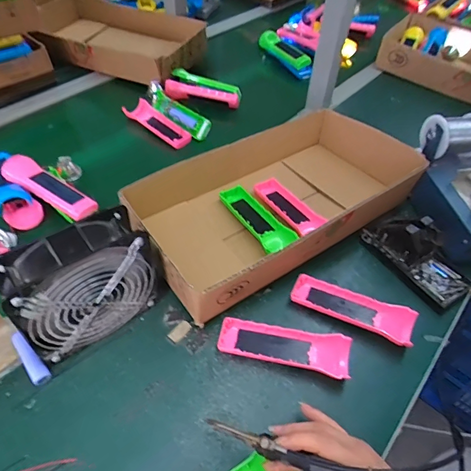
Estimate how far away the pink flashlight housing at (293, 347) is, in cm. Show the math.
Opposite edges: (220, 329), (348, 359)
Physical span: about 15.9 cm
Apparent span = sqrt((348 - 220)^2 + (359 - 329)^2) = 131 px
Focal length: about 380 px
Distance = focal length * physical span / apparent span = 380 * 15.9 / 131 = 46.1 cm
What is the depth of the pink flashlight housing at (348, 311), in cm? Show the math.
Opposite edges: (295, 282), (412, 331)
Physical span: about 16.7 cm
Apparent span = sqrt((412 - 295)^2 + (331 - 282)^2) = 127 px
Distance = focal length * physical span / apparent span = 380 * 16.7 / 127 = 50.0 cm
